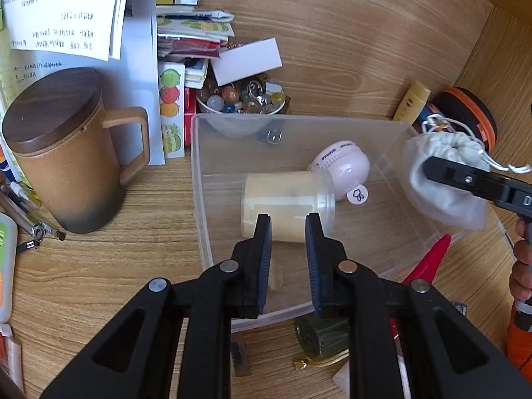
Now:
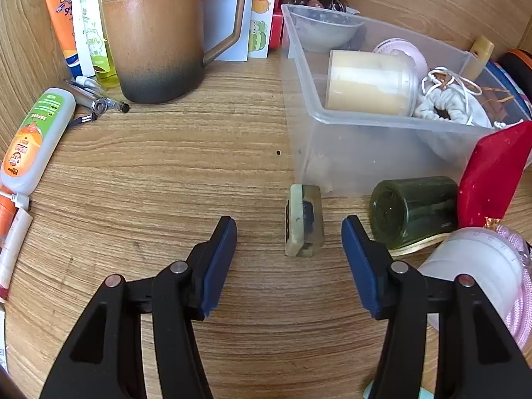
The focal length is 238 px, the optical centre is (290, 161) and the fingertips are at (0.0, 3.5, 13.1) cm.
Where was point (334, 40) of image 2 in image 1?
[252, 130]
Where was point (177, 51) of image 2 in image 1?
[91, 192]
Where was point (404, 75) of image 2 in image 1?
[319, 197]
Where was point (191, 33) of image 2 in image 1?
[100, 169]
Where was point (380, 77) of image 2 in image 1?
[294, 204]
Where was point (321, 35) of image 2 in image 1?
[238, 128]
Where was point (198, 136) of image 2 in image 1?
[131, 272]
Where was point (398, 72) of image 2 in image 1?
[313, 196]
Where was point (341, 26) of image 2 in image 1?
[258, 118]
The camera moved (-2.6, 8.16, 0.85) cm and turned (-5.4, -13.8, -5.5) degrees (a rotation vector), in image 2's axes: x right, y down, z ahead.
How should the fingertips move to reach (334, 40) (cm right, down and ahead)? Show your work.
Same point in image 1: (252, 130)
Lens distortion: too large to triangulate
Estimated depth ≈ 21.4 cm
Right of the camera ≈ 4.5 cm
Down from the camera ≈ -12.2 cm
Offset = (right, down, depth) - fingertips = (4.5, -12.2, 21.4) - (0.0, 3.5, 13.1) = (4.5, -15.7, 8.3) cm
Would closing now pinch that exact spot? no
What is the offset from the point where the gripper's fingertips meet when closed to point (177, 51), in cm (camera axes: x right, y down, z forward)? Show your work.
Same point in image 1: (91, 192)
Lens distortion: too large to triangulate
Estimated depth ≈ 15.4 cm
Right of the camera ≈ -8.7 cm
Down from the camera ≈ -8.5 cm
Offset = (right, down, depth) - fingertips = (-8.7, -8.5, 15.4) - (0.0, 3.5, 13.1) = (-8.7, -12.0, 2.3) cm
Would closing now pinch that exact spot? no
